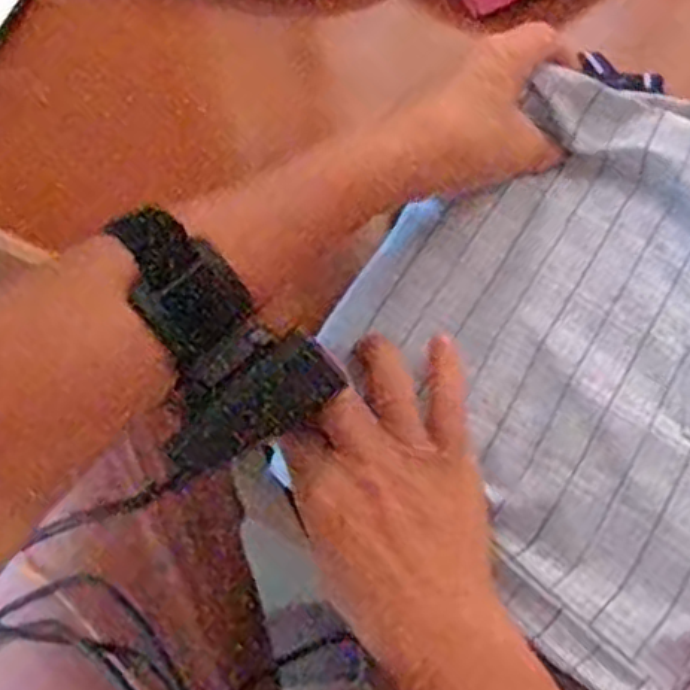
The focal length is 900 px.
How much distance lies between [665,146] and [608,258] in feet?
0.202

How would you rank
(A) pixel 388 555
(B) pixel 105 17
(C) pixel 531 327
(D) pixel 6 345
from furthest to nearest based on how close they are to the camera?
(B) pixel 105 17, (C) pixel 531 327, (A) pixel 388 555, (D) pixel 6 345

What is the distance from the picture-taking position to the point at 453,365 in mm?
387

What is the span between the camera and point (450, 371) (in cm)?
38.6

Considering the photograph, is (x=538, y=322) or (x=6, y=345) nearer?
(x=6, y=345)

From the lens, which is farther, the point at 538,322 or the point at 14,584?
the point at 14,584

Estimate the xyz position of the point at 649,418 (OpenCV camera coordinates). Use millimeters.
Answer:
(128, 29, 386)

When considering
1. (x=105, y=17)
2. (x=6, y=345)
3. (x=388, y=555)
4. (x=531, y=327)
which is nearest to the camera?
(x=6, y=345)

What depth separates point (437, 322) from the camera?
41.6cm

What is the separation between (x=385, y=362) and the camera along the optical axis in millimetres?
388

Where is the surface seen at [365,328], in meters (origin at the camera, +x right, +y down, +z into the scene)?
(0.010, -0.009, 0.420)

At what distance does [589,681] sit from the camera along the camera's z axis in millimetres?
357

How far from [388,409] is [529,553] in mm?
82

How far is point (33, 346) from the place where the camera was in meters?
0.317

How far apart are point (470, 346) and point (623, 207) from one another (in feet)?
0.334

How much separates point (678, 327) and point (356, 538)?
0.168m

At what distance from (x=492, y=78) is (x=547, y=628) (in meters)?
0.231

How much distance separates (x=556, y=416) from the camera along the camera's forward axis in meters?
0.394

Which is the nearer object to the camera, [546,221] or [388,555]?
[388,555]

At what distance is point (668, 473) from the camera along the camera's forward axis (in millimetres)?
377

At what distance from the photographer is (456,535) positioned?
370 millimetres

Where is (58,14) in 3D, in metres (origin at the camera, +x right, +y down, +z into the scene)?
(-0.174, -0.201, 0.528)

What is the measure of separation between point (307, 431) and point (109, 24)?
30.6 cm
